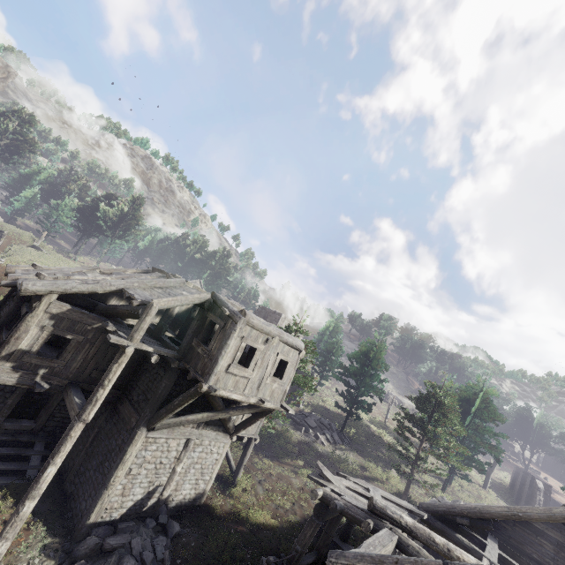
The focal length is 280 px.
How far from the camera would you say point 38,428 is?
41.8 feet

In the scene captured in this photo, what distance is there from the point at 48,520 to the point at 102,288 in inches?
348

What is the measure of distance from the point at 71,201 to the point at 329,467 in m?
59.7

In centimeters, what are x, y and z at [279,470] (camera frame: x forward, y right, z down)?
(1859, -20, 1235)

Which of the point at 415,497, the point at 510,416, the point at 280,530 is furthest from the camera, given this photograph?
the point at 510,416

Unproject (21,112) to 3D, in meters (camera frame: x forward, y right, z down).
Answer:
(45.28, -41.81, -27.24)

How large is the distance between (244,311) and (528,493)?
152ft

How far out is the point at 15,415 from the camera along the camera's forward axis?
1422 cm

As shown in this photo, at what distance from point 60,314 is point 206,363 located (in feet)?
18.9

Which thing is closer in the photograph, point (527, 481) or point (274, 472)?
point (274, 472)

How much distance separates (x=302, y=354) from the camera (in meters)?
14.0

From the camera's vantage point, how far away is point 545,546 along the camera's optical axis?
1289 cm

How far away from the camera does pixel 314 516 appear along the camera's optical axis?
10.1 meters

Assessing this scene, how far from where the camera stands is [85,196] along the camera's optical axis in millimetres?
54000

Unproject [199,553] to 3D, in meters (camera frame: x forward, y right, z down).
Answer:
(10.95, -3.20, 10.48)

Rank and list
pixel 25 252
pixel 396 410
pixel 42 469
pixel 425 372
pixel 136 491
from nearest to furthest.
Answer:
pixel 42 469 < pixel 136 491 < pixel 25 252 < pixel 396 410 < pixel 425 372

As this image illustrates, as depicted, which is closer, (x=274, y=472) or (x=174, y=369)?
(x=174, y=369)

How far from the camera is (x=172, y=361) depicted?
11359 millimetres

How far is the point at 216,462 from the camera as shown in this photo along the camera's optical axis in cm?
1410

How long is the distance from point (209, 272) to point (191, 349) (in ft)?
186

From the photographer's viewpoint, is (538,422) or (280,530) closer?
(280,530)

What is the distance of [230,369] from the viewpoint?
10.9 metres

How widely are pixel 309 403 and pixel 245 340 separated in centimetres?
2867
